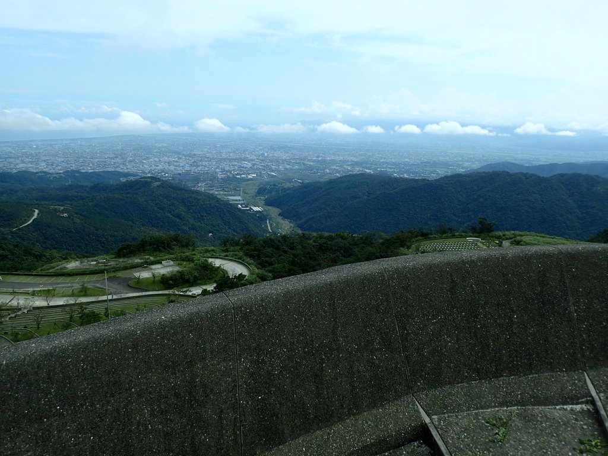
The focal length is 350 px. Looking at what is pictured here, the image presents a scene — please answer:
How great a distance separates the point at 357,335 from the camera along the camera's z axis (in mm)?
4348

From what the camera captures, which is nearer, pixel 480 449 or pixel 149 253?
pixel 480 449

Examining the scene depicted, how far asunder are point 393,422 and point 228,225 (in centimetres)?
6813

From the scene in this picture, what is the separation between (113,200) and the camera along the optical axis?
67.8 meters

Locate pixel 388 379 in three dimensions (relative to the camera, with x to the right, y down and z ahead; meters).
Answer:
(1.02, 1.84, 4.27)

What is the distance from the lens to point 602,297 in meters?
4.80

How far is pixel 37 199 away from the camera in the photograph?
237 ft

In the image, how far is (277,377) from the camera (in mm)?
3928

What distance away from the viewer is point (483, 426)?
12.6ft

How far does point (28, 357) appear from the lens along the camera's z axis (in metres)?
3.22

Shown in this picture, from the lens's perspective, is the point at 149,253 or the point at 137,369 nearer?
the point at 137,369

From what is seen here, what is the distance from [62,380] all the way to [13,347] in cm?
63

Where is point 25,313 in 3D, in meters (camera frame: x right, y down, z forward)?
(-11.94, 3.68, 15.01)

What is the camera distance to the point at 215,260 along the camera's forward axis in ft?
82.3

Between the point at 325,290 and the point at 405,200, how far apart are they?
74.5 metres

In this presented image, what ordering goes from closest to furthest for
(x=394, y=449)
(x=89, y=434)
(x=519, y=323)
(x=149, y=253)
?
(x=89, y=434) → (x=394, y=449) → (x=519, y=323) → (x=149, y=253)

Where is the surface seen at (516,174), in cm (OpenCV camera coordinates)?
(4620, -1169, 7625)

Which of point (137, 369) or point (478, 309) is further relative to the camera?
point (478, 309)

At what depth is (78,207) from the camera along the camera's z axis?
6244 centimetres

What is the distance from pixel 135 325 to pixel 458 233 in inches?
1185

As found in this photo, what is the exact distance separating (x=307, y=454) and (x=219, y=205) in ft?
246

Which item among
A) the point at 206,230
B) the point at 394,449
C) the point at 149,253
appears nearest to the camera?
the point at 394,449

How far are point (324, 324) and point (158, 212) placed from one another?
69.4 metres
